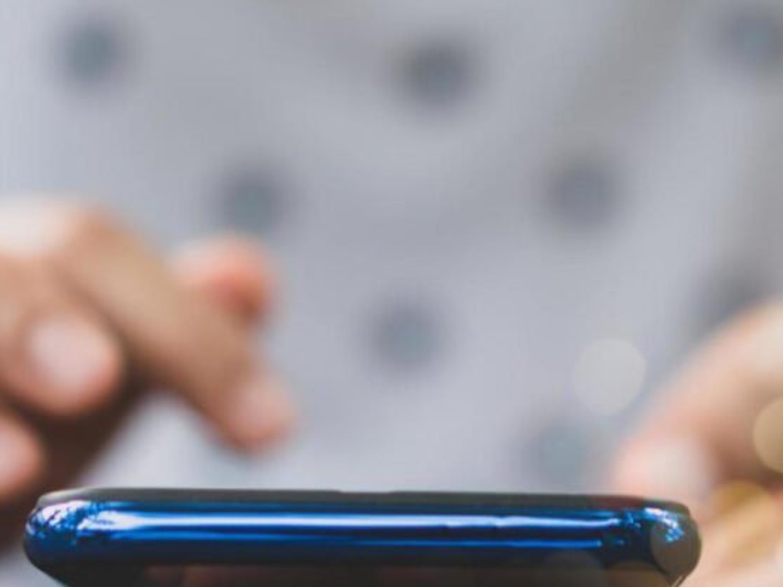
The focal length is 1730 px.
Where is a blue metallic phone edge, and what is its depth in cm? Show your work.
Location: (356, 526)
Opposite edges: (30, 526), (698, 532)
Size in the image = √((698 - 30)² + (532 - 526)²) = 668 px
Real size ≈ 7.3 cm
Distance from the camera = focal length × real size / size in the image = 1730 × 7.3 / 668 = 18.9 cm
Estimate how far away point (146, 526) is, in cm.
19.0
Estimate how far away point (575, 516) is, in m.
0.188
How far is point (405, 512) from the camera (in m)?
0.186
